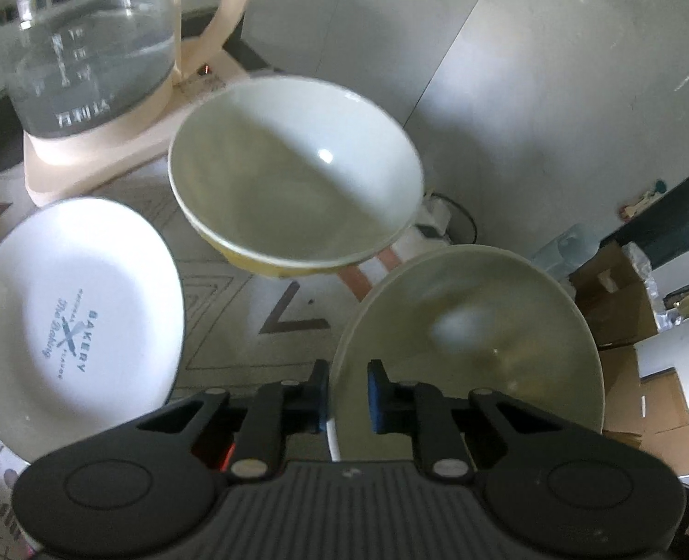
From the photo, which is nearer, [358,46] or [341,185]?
[341,185]

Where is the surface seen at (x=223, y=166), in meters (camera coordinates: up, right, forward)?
(0.079, -0.084, 0.219)

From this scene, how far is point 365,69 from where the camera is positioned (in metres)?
0.59

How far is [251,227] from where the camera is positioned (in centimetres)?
23.3

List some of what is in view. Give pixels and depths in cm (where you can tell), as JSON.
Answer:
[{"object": "yellow-sided bowl", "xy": [294, 176], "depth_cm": 26.1}, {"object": "glass kettle", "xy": [81, 51]}, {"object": "white plate", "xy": [77, 319], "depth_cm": 17.4}]

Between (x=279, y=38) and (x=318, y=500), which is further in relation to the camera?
(x=279, y=38)

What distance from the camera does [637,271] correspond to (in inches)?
38.25

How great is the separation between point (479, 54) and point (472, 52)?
20 millimetres

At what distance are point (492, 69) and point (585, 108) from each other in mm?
232

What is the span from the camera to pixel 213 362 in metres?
0.19

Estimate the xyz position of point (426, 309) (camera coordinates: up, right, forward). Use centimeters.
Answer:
(-1.7, 4.7, 19.3)

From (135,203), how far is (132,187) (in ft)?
0.06

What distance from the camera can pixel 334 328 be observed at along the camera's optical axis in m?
0.22

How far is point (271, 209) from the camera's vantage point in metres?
0.25

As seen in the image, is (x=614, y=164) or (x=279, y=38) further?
(x=614, y=164)

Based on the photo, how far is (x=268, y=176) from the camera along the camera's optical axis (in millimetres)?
255

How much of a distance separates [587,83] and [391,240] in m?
0.66

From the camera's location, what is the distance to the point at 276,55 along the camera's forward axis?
0.44 metres
